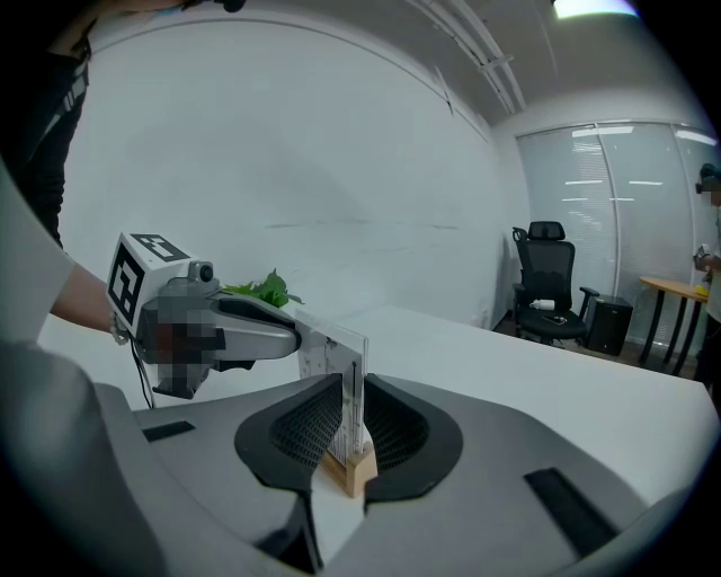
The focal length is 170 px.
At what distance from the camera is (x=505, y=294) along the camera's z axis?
1698mm

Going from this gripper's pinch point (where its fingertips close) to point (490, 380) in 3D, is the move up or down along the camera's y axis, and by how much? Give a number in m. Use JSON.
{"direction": "down", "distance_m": 0.112}

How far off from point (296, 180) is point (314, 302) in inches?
14.43

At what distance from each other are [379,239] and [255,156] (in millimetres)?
477

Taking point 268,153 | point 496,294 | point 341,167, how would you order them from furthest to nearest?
point 496,294, point 341,167, point 268,153

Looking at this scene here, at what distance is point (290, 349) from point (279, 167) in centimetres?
50.1

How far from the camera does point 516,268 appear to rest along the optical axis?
1.770 m

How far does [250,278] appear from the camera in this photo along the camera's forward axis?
404mm

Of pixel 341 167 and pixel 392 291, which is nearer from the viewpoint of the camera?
pixel 341 167

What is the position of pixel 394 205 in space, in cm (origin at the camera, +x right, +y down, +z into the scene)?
(14.1, -32.2, 63.0)

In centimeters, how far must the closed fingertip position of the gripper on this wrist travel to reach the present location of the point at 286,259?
41.5

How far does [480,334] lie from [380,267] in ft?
1.279

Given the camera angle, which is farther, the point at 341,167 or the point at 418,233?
the point at 418,233

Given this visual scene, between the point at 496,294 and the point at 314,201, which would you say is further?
the point at 496,294

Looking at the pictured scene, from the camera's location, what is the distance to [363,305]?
1.962 ft

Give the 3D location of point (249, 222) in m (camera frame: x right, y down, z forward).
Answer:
(-0.287, -0.169, 0.386)

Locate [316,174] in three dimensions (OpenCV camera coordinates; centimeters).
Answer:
(-13.3, -34.7, 45.9)

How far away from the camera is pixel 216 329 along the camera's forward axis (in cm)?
11.7

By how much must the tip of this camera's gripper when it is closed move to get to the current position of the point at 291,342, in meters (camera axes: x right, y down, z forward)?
(-0.056, -0.002, 0.041)

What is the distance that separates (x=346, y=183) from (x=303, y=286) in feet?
1.202

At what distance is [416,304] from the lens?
75.2 centimetres

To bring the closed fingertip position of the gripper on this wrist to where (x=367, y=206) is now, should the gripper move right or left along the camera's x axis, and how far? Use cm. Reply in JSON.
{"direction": "right", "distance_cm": 3.7}

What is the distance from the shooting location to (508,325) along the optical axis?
1627mm

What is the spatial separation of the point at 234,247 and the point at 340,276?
1.036ft

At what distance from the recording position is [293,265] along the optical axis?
18.14 inches

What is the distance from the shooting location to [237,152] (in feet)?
1.093

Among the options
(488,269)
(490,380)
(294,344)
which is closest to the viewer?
(294,344)
